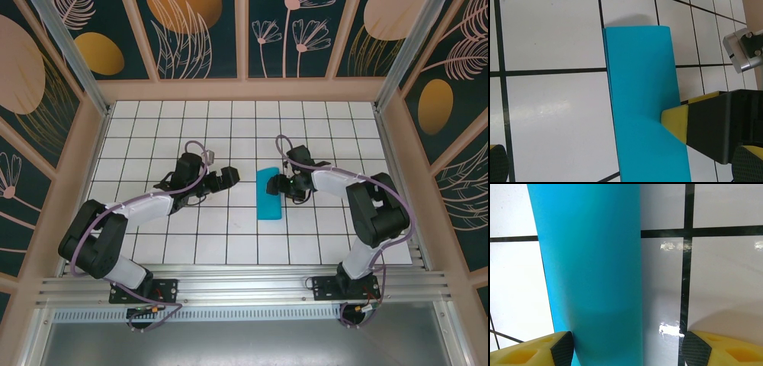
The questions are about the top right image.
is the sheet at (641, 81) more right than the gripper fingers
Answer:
Yes
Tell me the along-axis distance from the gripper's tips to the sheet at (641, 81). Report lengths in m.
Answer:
0.146
